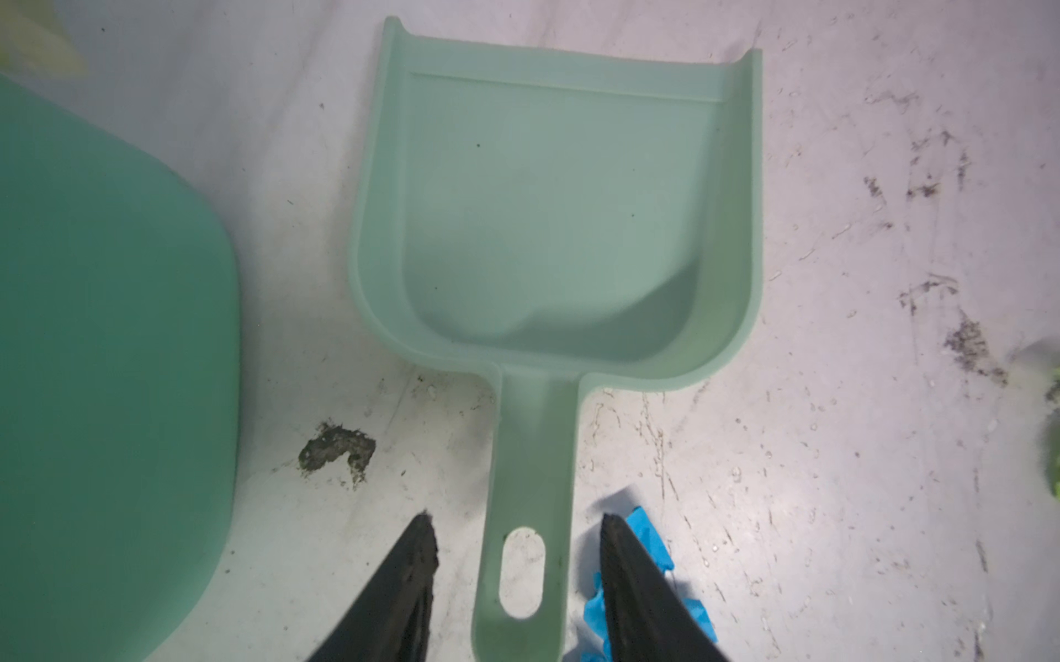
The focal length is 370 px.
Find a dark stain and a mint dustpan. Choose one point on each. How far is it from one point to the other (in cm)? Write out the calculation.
Dark stain: pixel (333, 442), depth ~ 15.4 cm
Mint dustpan: pixel (557, 235), depth ~ 15.3 cm
Gap in the image plane ~ 12.2 cm
Depth gap = 15.4 - 15.3 = 0.1 cm
Distance = sqrt(gap in the image plane**2 + depth gap**2) = sqrt(12.2**2 + 0.1**2) = 12.2 cm
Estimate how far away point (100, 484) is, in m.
0.098
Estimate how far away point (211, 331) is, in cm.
13.6
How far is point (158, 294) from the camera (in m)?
0.114
